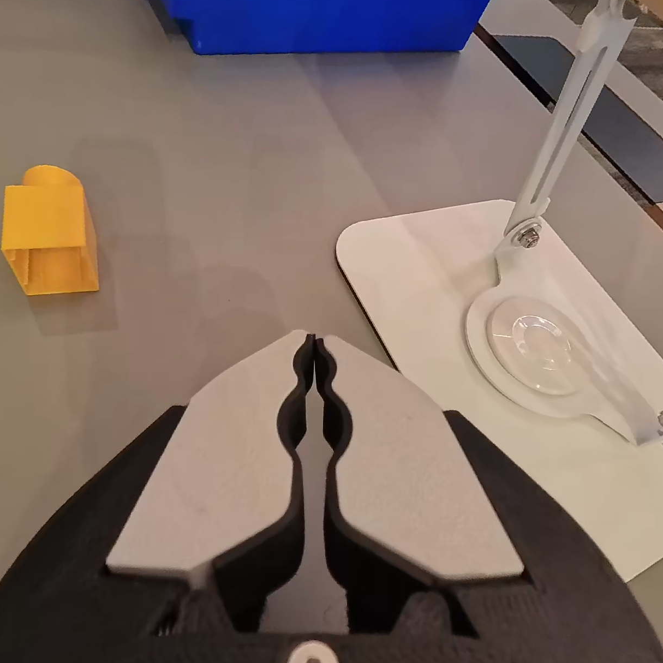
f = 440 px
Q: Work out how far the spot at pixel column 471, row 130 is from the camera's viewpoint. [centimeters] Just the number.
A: 38.1
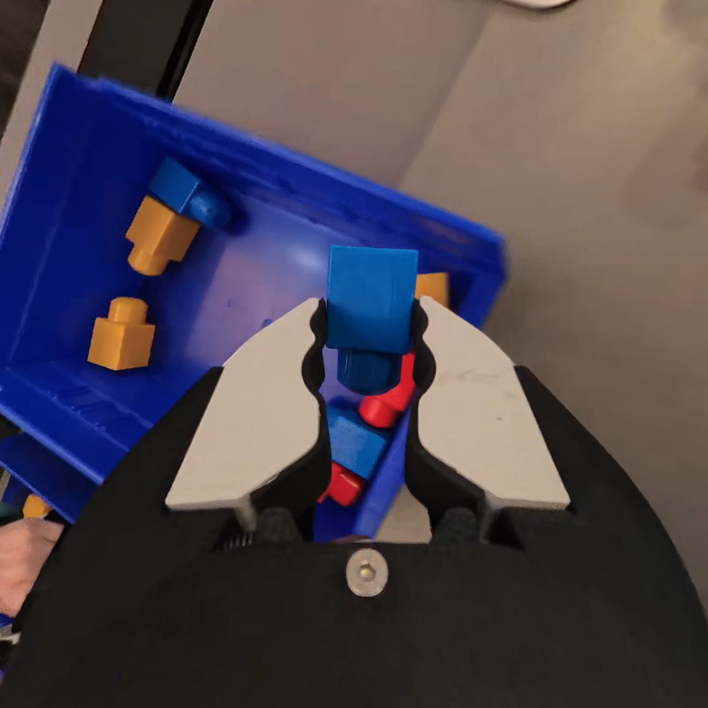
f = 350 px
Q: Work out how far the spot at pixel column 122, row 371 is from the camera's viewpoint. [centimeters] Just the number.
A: 31.6
